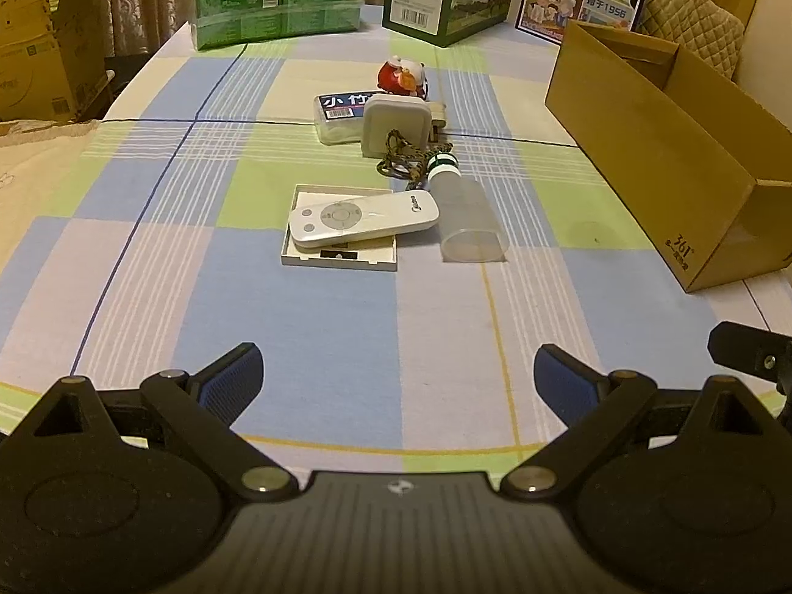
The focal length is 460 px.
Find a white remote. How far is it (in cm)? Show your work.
Location: (406, 211)
Endpoints: (289, 229), (437, 207)
Apparent span = √((437 − 289)² + (229 − 207)²) = 150 px
True span ≈ 11.8 cm
Depth = focal length × true span ÷ apparent span = 460 × 11.8 ÷ 150 = 36.2 cm
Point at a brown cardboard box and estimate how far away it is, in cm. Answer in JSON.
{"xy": [721, 186], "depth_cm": 30.8}
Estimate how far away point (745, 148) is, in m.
0.459
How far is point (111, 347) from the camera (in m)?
0.261
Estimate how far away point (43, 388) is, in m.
0.226
